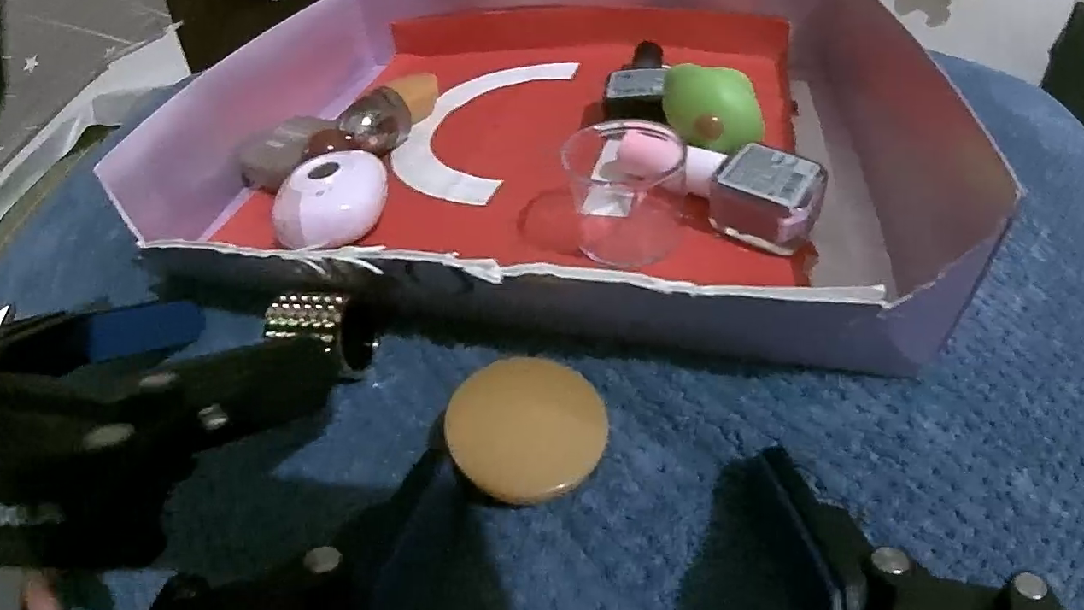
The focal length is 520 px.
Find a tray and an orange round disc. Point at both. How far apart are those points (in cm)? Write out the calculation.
Tray: at (688, 310), depth ≈ 12.0 cm
Orange round disc: at (526, 417), depth ≈ 12.1 cm
Offset in the image plane ≈ 4.5 cm
Depth offset = 12.1 − 12.0 = 0.1 cm
Straight-line distance = √(offset in the image plane² + depth offset²) = √(4.5² + 0.1²) = 4.5 cm
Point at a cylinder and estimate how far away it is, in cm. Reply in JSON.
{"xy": [306, 317], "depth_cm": 13.4}
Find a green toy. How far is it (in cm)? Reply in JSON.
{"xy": [711, 105], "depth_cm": 17.6}
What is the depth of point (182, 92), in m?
0.174
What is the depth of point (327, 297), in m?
0.137
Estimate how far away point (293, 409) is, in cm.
9.9
